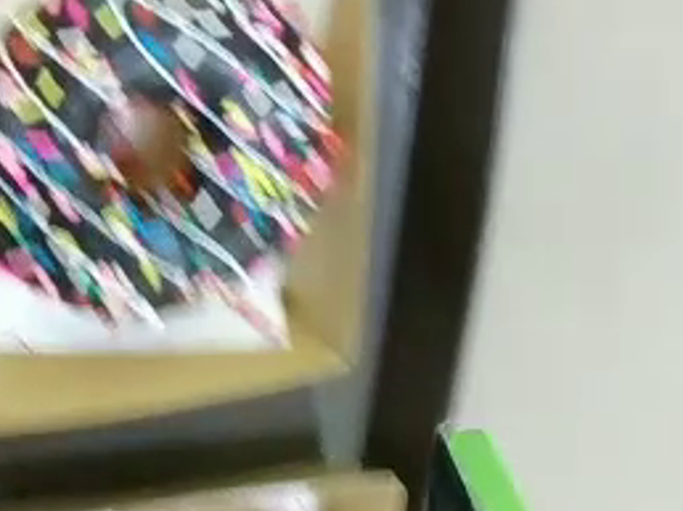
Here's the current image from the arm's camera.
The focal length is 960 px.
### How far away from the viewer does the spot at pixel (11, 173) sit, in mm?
About 212 mm

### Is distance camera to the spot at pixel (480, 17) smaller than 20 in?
Yes

